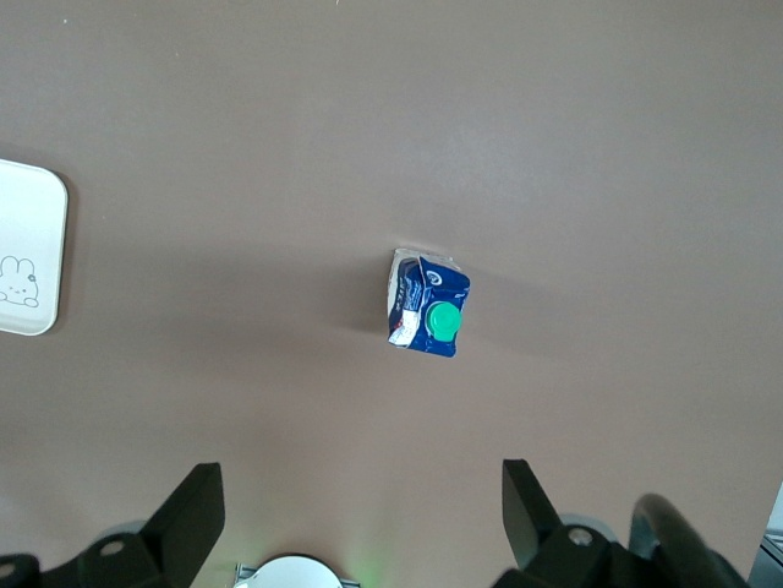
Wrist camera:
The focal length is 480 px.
[request] What planar nudge makes the fingers point straight at the green cap, in centimeters?
[reply] right by 5.9 cm and up by 0.7 cm
